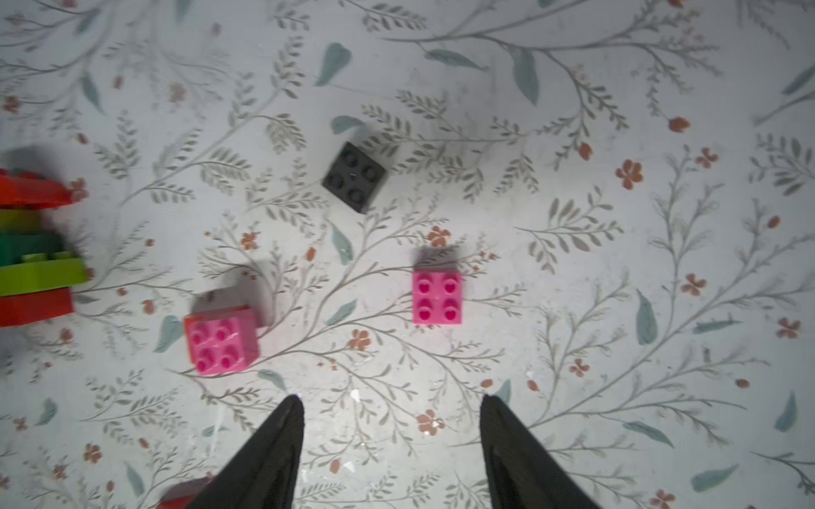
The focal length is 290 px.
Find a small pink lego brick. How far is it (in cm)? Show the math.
Position in the image: (437, 287)
Opposite edges: (413, 297), (461, 297)
Size in the image = 461 - 413 = 48 px
Real size ≈ 3.1 cm
Depth = focal length * real size / size in the image = 290 * 3.1 / 48 = 18.7 cm
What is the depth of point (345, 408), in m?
0.215
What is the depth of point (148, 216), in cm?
21.9
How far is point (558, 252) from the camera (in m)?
0.194
